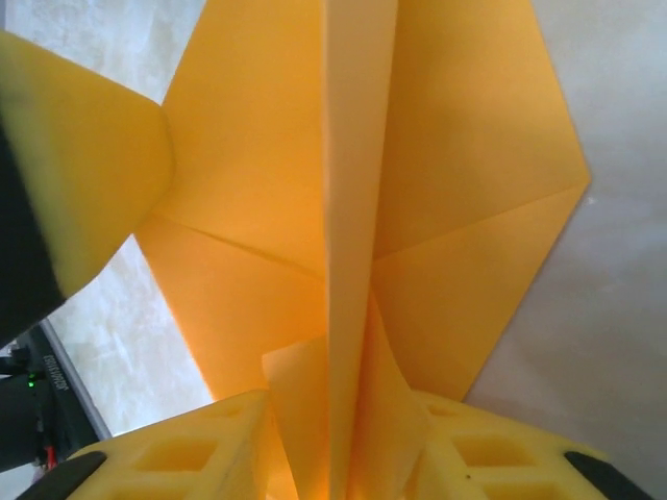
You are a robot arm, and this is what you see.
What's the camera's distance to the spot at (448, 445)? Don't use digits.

Sixty-six millimetres.

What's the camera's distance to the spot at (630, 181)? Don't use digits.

Sixty-six millimetres.

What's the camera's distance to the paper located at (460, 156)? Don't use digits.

Eighty-three millimetres.

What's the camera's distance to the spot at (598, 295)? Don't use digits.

Seventy millimetres.

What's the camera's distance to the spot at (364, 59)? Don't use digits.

Eighty millimetres.

